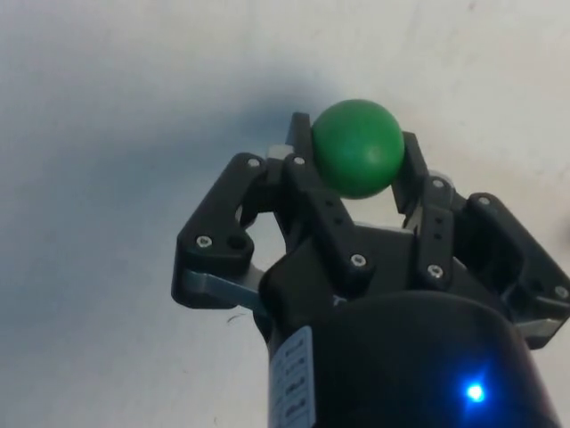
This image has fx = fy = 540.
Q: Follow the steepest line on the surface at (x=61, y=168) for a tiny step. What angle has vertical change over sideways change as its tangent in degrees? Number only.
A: 0
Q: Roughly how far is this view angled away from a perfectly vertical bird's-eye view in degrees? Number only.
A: 38
